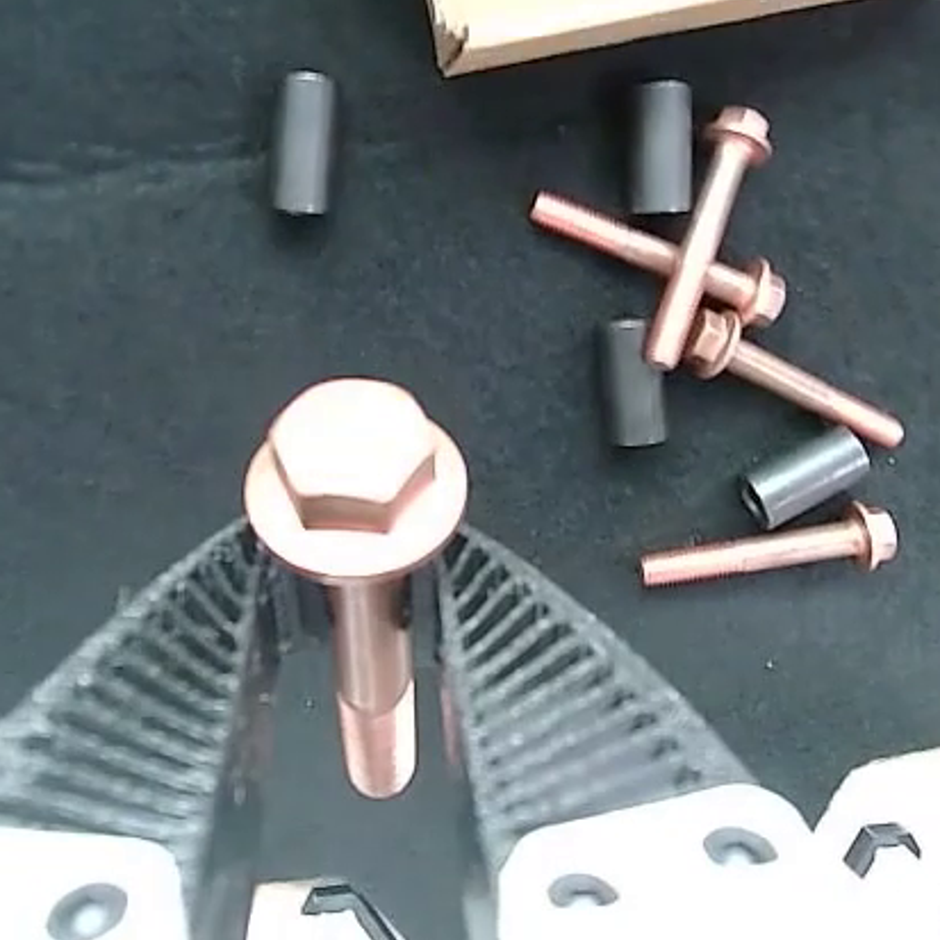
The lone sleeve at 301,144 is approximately 0.017 metres in width.
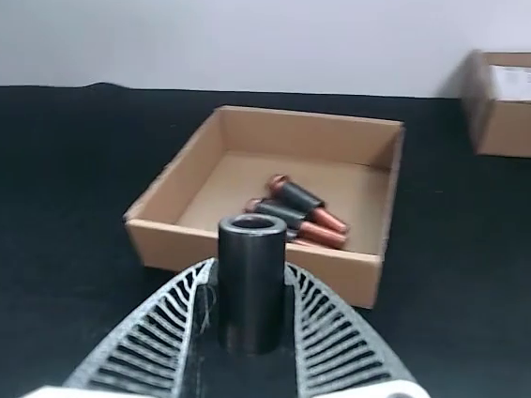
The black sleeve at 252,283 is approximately 0.018 metres in width.
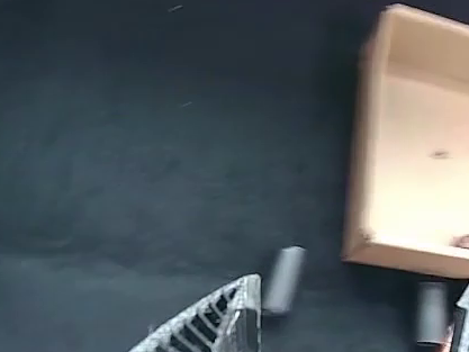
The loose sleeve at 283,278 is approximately 0.015 metres in width.
